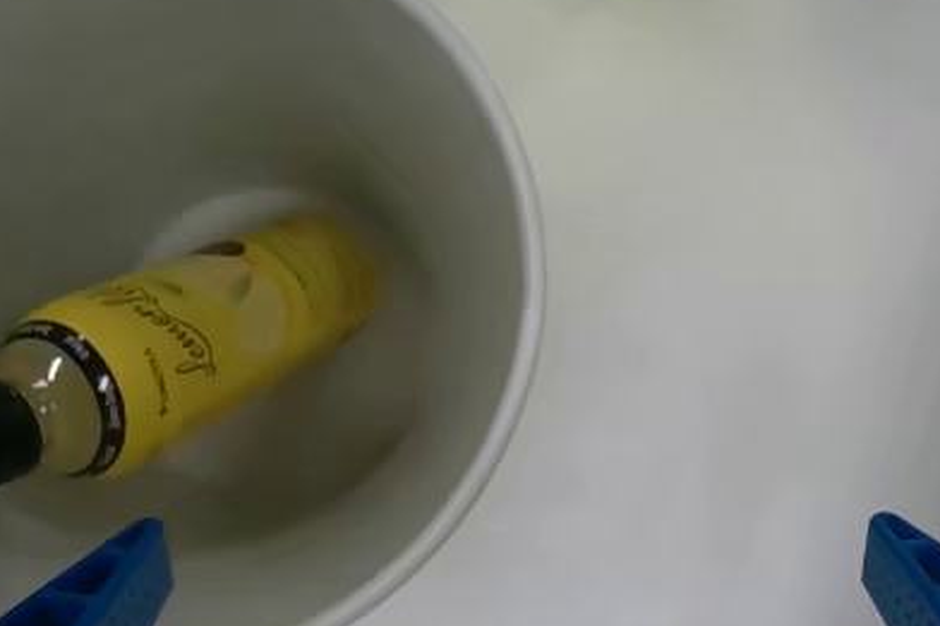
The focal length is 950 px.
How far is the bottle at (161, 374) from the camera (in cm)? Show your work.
True size ≈ 5.9 cm
Endpoints: (127, 275), (182, 434)
Apparent size = √((182 - 127)² + (434 - 275)²) = 168 px
Distance = focal length · true size / apparent size = 950 · 5.9 / 168 = 33.4 cm
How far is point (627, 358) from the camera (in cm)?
48.3
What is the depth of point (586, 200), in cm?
49.4
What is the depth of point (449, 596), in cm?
45.5
